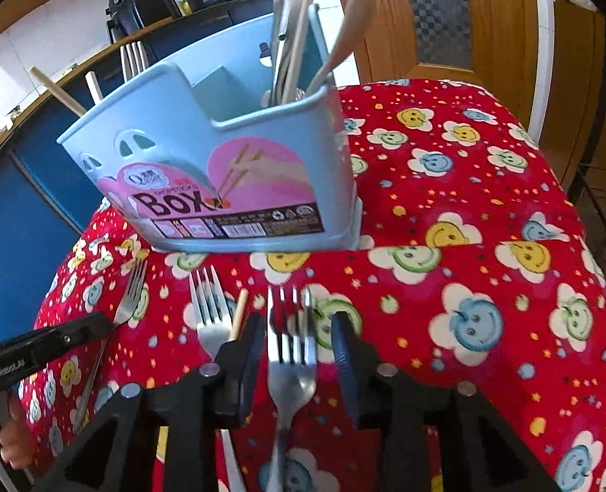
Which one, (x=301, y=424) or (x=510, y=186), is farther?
(x=510, y=186)

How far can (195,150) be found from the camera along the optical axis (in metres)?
0.11

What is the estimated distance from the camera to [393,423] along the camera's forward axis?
57mm

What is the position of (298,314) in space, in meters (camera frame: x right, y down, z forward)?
(-0.002, 0.037, 0.142)

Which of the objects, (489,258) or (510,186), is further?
(510,186)

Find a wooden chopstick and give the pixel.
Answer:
[239, 314]

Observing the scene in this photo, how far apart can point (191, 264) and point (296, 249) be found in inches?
3.01

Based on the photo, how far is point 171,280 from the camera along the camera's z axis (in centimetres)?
17.5

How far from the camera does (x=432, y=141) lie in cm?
21.5

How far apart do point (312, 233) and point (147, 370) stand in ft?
0.47

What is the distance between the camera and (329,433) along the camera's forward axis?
103 mm

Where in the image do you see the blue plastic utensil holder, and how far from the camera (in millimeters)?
(225, 175), 124 millimeters

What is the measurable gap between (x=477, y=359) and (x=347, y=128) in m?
0.24

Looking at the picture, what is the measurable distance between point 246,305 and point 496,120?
295 millimetres

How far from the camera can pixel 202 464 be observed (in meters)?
0.04

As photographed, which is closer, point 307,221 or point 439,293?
point 439,293

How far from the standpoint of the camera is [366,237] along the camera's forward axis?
6.96 inches

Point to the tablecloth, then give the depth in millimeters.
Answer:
[493,254], 123 millimeters

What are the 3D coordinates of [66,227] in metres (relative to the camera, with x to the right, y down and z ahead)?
(-0.564, -0.049, 0.459)

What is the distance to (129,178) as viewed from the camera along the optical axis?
0.429ft
